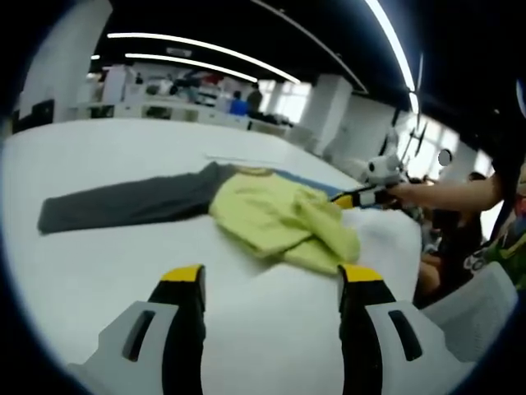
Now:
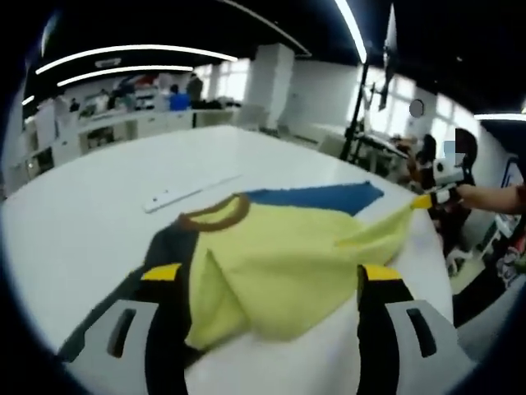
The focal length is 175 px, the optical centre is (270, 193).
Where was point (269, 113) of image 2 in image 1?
[319, 141]
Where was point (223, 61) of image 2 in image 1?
[286, 81]
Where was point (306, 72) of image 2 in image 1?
[360, 109]
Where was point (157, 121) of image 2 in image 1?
[216, 118]
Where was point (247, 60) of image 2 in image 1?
[309, 85]
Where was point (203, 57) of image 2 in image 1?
[268, 72]
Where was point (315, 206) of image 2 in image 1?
[317, 189]
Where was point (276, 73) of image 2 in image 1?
[332, 104]
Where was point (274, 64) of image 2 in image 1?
[332, 94]
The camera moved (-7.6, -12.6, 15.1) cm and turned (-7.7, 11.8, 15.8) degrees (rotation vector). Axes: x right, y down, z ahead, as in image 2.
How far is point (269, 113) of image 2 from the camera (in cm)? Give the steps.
In image 1: (319, 141)
Lens distortion: too large to triangulate
Depth ≈ 379.5 cm
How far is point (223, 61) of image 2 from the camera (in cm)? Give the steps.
In image 1: (286, 81)
Lens distortion: too large to triangulate
Depth ≈ 422.5 cm
